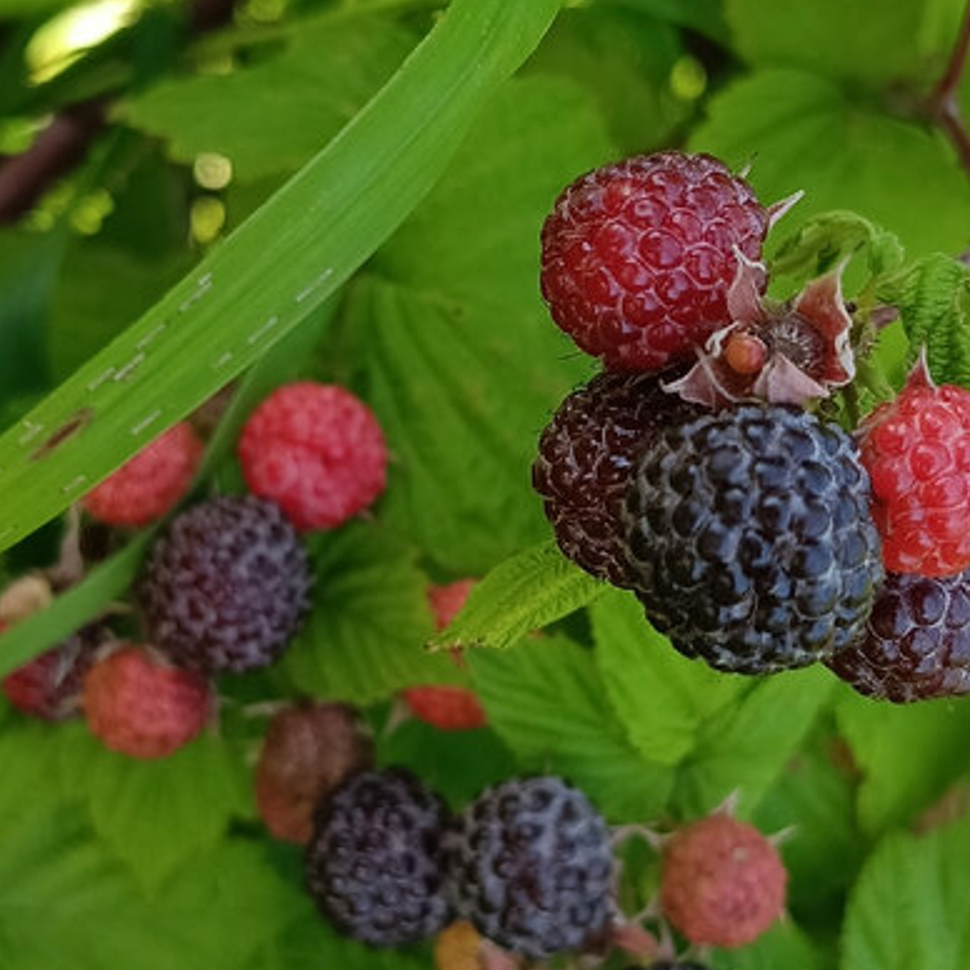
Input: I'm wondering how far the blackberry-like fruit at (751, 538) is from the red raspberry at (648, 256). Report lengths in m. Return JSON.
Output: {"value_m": 0.018}
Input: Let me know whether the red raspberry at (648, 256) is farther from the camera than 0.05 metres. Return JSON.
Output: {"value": true}
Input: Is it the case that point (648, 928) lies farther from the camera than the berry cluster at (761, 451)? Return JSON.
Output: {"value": true}
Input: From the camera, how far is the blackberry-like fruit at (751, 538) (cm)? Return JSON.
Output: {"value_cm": 11.1}
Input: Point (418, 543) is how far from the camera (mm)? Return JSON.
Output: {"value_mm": 184}
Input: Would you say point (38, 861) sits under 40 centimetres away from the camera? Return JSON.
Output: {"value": true}
